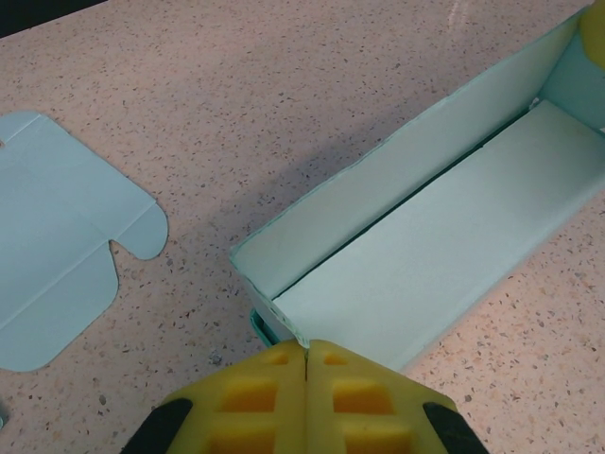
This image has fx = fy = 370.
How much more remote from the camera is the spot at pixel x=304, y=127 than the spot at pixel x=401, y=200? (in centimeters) 16.5 cm
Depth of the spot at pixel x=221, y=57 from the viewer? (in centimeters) 34.8 cm
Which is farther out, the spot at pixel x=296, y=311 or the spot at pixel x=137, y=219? the spot at pixel x=137, y=219
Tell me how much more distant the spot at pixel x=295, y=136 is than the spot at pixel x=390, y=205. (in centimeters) 16.3 cm
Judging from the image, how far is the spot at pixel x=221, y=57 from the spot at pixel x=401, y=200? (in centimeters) 28.8 cm
